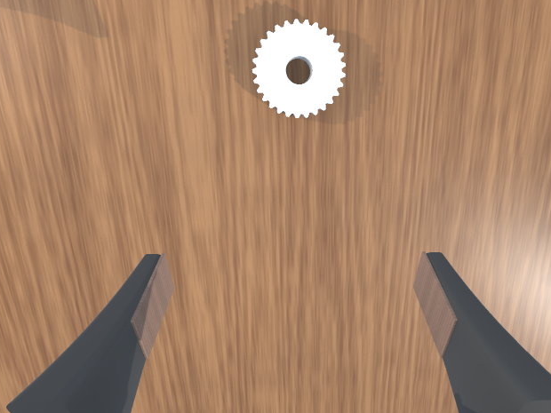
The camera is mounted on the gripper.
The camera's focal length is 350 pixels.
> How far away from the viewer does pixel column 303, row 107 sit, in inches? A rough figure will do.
about 7 inches
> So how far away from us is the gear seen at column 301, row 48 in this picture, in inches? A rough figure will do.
about 7 inches
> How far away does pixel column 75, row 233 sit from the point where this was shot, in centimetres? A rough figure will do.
about 22 centimetres
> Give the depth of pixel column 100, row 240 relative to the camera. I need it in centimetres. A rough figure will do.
about 22 centimetres
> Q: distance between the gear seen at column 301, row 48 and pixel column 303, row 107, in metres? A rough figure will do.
about 0.03 metres
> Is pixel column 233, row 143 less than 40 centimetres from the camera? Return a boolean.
true
